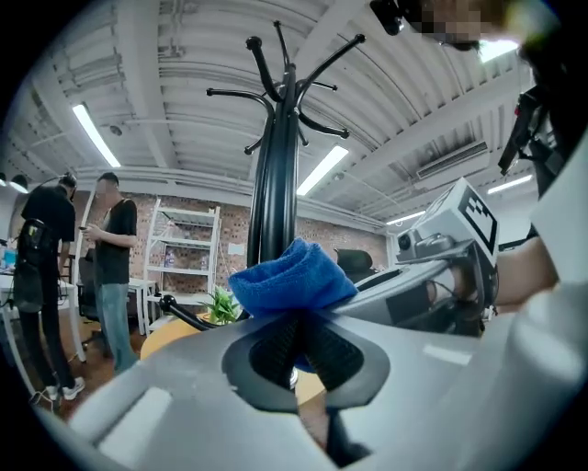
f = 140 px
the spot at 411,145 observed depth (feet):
4.8
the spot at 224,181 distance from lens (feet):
7.2
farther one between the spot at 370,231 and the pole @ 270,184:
spot at 370,231
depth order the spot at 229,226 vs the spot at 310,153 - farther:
spot at 229,226
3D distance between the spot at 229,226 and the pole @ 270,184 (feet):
9.0
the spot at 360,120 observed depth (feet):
4.7
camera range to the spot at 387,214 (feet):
14.0
